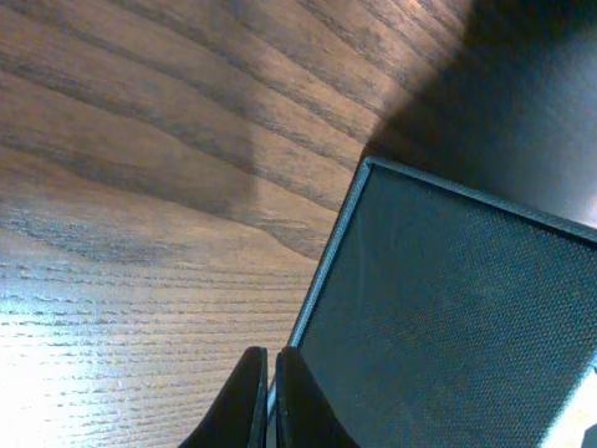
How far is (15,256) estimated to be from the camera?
0.290ft

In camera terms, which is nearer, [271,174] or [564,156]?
[271,174]

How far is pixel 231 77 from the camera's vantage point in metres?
0.103

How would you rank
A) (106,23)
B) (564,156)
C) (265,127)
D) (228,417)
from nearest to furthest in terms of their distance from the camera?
(228,417) < (106,23) < (265,127) < (564,156)

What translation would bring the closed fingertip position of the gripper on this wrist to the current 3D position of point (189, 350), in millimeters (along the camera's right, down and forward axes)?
(-28, 8, 35)

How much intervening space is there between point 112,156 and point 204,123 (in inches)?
0.96

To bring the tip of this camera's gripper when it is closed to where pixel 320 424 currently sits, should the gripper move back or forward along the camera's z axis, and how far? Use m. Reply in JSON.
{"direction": "back", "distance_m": 0.035}

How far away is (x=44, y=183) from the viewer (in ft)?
0.283

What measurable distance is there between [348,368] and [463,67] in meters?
0.118

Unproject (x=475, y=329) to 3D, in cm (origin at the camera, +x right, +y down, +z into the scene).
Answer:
(5.0, 3.0, 11.8)

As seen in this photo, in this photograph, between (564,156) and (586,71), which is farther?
(564,156)

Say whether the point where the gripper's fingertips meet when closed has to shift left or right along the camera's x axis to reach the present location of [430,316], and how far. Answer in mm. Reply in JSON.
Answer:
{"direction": "right", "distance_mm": 48}

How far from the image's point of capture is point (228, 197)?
4.56 inches

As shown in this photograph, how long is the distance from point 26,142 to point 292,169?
0.234 ft

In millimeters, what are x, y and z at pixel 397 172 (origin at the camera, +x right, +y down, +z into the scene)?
(33, -17, 138)

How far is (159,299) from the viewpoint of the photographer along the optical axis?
0.115m

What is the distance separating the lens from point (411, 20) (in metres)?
0.130

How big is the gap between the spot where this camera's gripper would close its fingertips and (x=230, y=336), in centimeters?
4.6

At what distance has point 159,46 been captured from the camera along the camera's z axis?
0.090 m

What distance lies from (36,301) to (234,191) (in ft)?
0.192

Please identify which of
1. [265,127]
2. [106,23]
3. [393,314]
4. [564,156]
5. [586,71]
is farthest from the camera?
[564,156]

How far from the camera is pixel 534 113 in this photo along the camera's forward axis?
195mm

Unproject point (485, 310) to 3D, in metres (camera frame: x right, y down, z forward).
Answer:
(0.052, 0.024, 0.116)

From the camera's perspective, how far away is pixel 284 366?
0.081 metres

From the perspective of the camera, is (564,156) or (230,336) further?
(564,156)
